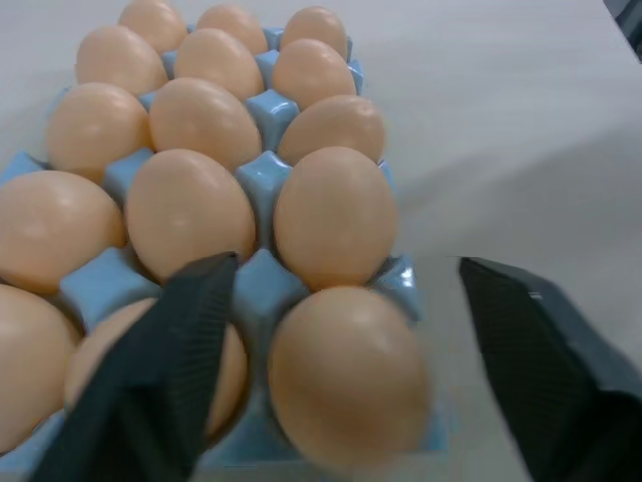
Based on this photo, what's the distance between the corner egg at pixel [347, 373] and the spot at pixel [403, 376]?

Approximately 13 mm

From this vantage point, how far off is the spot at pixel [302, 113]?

Approximately 166 mm

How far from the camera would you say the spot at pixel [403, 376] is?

Approximately 88 mm

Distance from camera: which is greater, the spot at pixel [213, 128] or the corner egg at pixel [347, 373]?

The spot at pixel [213, 128]

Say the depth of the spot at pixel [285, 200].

Approximately 123 mm

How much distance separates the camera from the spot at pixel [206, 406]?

Approximately 74 mm

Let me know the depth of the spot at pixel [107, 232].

Approximately 129 mm

